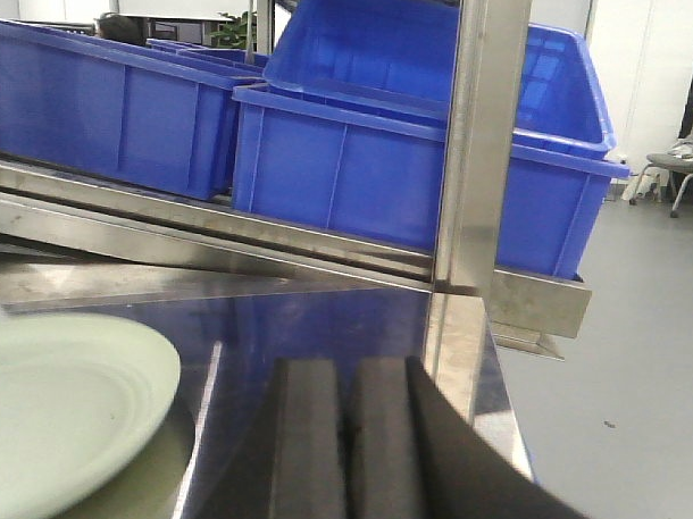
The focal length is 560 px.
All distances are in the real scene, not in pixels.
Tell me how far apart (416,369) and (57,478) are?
28.8 centimetres

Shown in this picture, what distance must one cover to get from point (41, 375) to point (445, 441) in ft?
1.307

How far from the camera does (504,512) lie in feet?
0.222

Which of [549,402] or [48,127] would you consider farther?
[549,402]

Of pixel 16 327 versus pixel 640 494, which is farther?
pixel 640 494

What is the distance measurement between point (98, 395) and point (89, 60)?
0.508 metres

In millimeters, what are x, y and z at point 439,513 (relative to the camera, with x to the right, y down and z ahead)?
(12, 33, 73)

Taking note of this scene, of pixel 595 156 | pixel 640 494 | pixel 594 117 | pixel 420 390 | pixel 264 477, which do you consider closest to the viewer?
pixel 264 477

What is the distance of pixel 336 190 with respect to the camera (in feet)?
2.230

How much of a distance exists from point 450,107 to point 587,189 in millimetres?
196

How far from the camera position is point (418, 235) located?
2.248 feet

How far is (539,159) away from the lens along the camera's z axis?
633 millimetres

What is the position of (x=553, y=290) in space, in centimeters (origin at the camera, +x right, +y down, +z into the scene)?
(24.1, 3.5, 65.8)

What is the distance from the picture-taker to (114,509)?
0.998ft

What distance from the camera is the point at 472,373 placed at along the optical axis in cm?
45.9

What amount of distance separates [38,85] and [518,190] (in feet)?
2.061

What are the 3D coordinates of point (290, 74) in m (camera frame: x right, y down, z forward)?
(-0.073, -0.241, 0.723)

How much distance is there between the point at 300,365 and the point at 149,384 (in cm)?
31.3

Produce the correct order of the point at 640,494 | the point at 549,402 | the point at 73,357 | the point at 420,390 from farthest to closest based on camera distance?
the point at 549,402 > the point at 640,494 > the point at 73,357 > the point at 420,390

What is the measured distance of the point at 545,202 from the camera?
65.8 centimetres

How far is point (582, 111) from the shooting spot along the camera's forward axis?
74.4 cm

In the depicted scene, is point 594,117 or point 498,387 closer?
point 498,387

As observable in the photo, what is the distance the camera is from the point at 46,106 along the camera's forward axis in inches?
29.28
